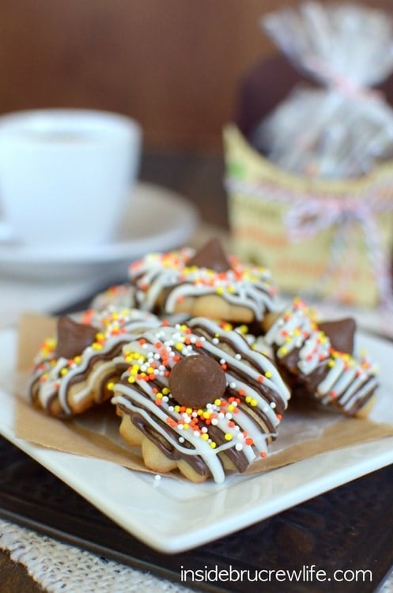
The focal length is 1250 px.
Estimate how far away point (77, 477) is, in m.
0.418
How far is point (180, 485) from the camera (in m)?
0.430
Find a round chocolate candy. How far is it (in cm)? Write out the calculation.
Position in the image: (197, 381)
Opposite edges: (169, 388), (224, 373)
Apparent size = √((224 - 169)² + (388 - 373)²) = 57 px
True size ≈ 2.0 cm
Depth = focal length × true size / apparent size = 1250 × 2.0 / 57 = 43.9 cm
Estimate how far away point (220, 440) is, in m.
0.436
